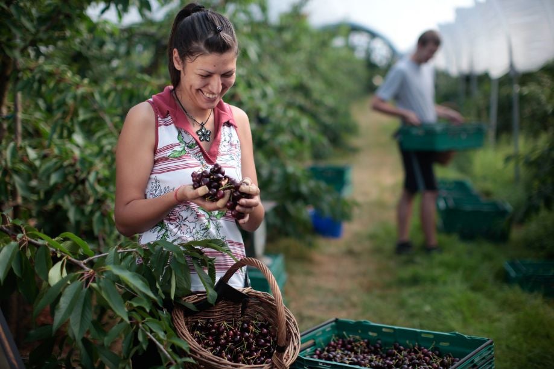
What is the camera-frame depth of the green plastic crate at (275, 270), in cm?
376.1
